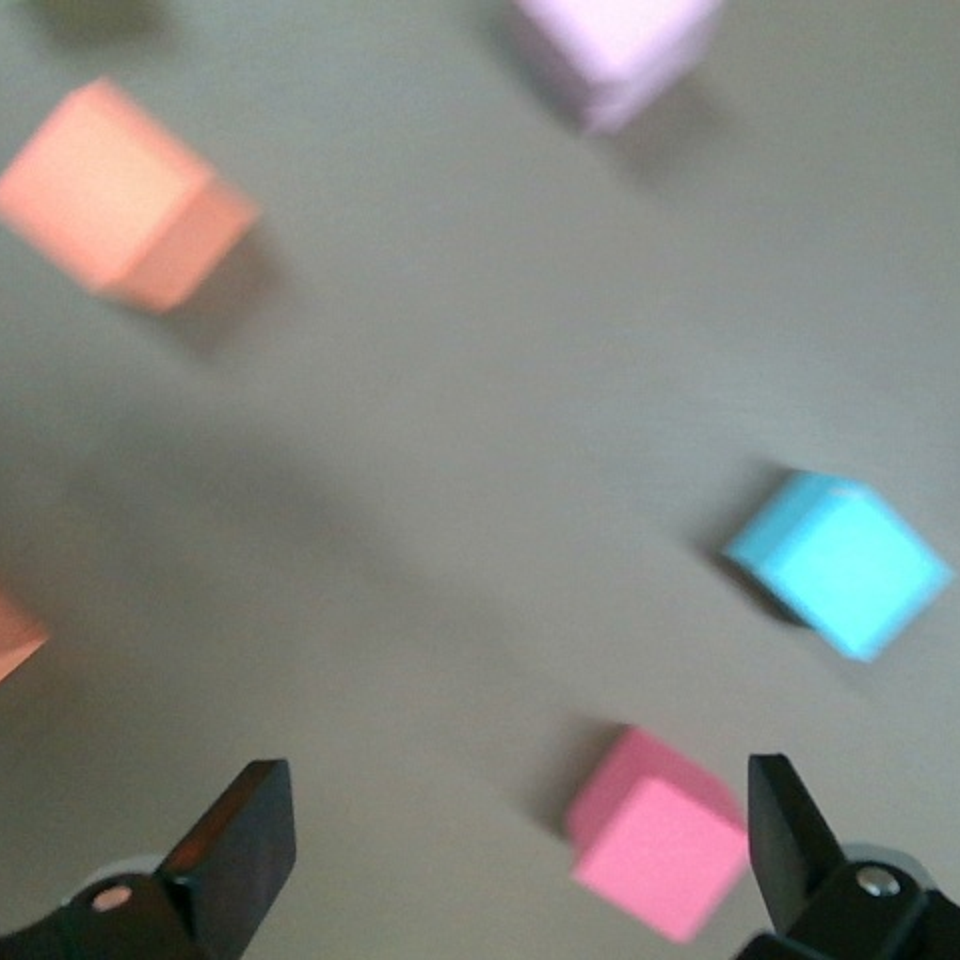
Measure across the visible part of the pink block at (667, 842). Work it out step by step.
Actual size ~ 8.3 cm
Opposite edges: (585, 788), (731, 885)
Size in pixels = sqrt((731 - 585)**2 + (885 - 788)**2) = 175 px
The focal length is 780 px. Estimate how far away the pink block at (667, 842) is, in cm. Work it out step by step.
Depth = focal length * actual size / size in pixels = 780 * 8.3 / 175 = 37.0 cm
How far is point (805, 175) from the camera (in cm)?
39.2
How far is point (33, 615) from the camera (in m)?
0.381
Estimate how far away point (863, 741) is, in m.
0.411
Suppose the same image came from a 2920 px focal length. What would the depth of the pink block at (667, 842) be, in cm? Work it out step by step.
Depth = focal length * actual size / size in pixels = 2920 * 8.3 / 175 = 138.5 cm
